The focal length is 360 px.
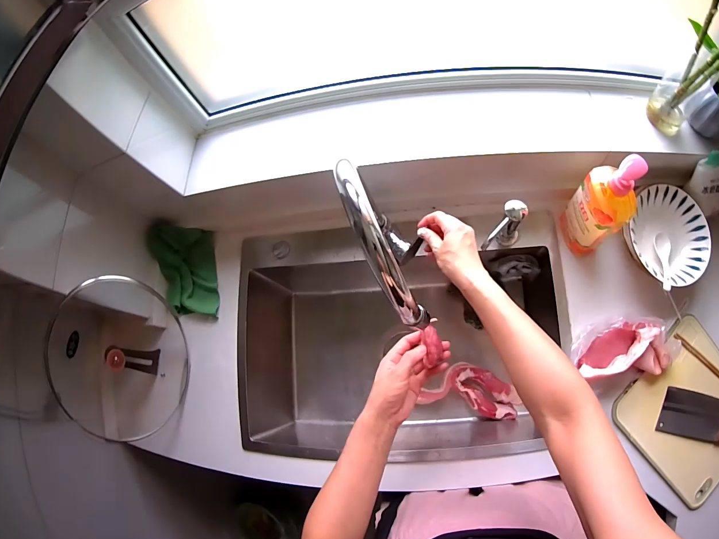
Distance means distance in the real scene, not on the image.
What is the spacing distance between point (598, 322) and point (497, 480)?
337 mm

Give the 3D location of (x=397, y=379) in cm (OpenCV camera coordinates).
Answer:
(4.6, 14.4, 44.4)

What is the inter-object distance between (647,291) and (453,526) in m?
0.539

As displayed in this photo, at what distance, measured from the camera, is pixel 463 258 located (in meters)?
0.459

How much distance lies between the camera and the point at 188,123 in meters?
0.620

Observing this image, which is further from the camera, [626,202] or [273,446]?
[273,446]

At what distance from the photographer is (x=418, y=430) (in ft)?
2.416

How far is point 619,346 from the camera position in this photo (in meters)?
0.486

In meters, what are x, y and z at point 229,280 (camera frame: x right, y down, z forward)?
(-0.285, 0.025, 0.736)

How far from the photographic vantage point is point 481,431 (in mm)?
693

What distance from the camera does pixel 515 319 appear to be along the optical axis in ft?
1.246

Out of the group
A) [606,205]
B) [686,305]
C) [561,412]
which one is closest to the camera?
[561,412]

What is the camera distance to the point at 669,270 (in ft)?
1.501

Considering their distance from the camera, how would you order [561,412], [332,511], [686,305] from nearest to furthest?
[561,412], [332,511], [686,305]

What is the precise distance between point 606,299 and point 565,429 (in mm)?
345

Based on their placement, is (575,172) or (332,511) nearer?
(332,511)

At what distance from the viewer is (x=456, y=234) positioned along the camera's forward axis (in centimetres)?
47.8

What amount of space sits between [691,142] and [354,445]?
79.8 cm

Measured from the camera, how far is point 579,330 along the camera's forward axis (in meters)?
0.537

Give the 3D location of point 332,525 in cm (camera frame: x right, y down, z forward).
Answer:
(-5.0, 32.1, 36.1)

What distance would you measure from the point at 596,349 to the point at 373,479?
423mm

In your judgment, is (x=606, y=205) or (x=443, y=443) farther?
(x=443, y=443)

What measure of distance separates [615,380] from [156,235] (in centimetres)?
99.9
